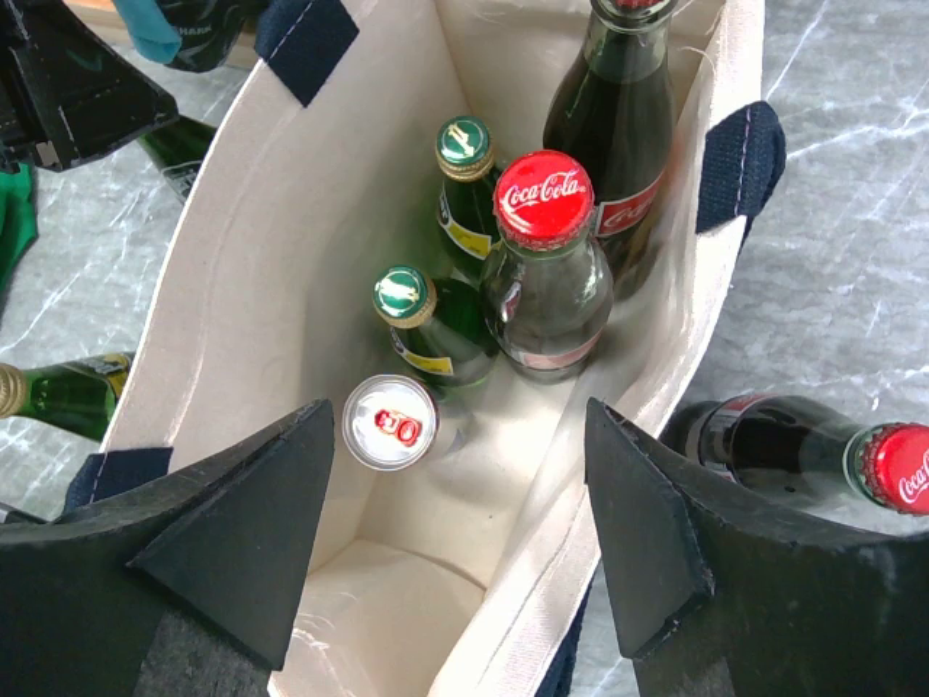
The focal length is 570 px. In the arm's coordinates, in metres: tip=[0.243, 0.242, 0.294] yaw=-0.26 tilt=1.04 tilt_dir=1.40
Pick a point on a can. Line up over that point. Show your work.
Can: at (389, 421)
Going straight down, the gripper lands at: (528, 431)
Gap right in the image ≈ -0.065 m
Gap up in the image ≈ 0.003 m
Image right, in the arm's axes = (cos(yaw), sin(yaw)) = (cos(-0.26), sin(-0.26)) = (0.966, -0.257)
Image up, in the arm's axes = (-sin(yaw), cos(yaw)) = (0.257, 0.966)
Move = gap right * image right + gap up * image up = -0.065 * (0.966, -0.257) + 0.003 * (0.257, 0.966) = (-0.062, 0.020) m
New position = tip + move = (0.243, 0.242) + (-0.062, 0.020) = (0.181, 0.262) m
Length of the move = sqrt((-0.062)^2 + 0.020^2) = 0.065 m
Already lined up (within 0.02 m)? 0.065 >= 0.02, so no
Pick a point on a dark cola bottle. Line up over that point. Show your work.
Dark cola bottle: at (627, 102)
Going straight down, the gripper lands at: (528, 431)
Gap right in the image ≈ 0.054 m
Gap up in the image ≈ 0.120 m
Image right, in the arm's axes = (cos(yaw), sin(yaw)) = (cos(-0.26), sin(-0.26)) = (0.966, -0.257)
Image up, in the arm's axes = (-sin(yaw), cos(yaw)) = (0.257, 0.966)
Move = gap right * image right + gap up * image up = 0.054 * (0.966, -0.257) + 0.120 * (0.257, 0.966) = (0.083, 0.102) m
New position = tip + move = (0.243, 0.242) + (0.083, 0.102) = (0.326, 0.344) m
Length of the move = sqrt(0.083^2 + 0.102^2) = 0.132 m
Already lined up (within 0.02 m)? 0.132 >= 0.02, so no
